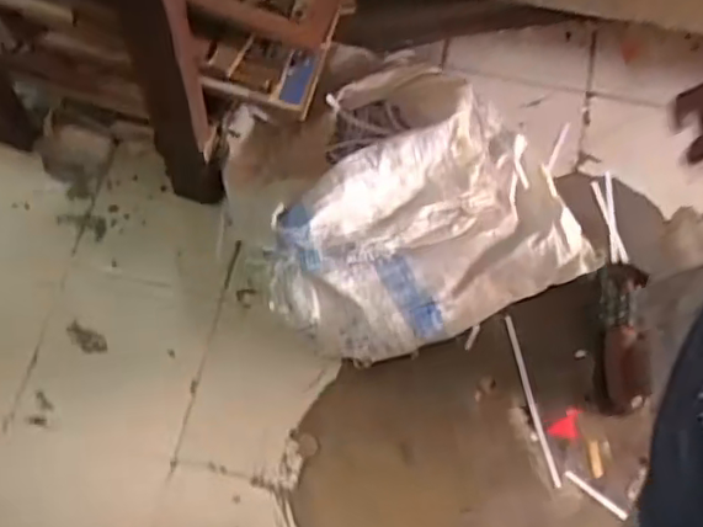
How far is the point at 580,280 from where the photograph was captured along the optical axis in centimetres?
136.0

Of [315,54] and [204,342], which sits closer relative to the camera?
[315,54]

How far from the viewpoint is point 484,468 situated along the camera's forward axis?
127.4cm

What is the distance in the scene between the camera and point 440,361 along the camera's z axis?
4.349ft

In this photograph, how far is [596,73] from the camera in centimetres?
156.8

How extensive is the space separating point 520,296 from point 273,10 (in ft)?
2.155

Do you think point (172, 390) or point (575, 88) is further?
point (575, 88)

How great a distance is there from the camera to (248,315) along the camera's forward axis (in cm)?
134.7

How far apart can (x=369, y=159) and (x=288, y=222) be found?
17.0 centimetres

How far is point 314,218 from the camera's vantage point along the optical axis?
1.190 m

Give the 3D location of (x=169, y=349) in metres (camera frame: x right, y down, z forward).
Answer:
(-0.328, 0.154, 1.327)

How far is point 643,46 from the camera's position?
1.571m

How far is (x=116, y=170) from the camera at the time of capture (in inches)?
57.03

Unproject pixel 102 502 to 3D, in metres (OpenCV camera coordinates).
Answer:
(-0.416, 0.401, 1.228)

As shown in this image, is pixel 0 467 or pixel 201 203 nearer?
pixel 0 467

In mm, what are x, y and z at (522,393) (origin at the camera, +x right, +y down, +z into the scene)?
(302, 230, 1328)

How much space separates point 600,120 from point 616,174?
119mm

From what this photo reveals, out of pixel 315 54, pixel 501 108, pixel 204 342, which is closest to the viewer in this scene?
pixel 315 54

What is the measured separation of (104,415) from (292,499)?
1.180 feet

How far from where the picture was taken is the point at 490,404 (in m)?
1.315

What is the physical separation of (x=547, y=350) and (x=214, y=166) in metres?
0.679

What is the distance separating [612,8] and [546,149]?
28.0cm

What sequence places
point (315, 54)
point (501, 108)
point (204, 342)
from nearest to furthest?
point (315, 54) < point (204, 342) < point (501, 108)
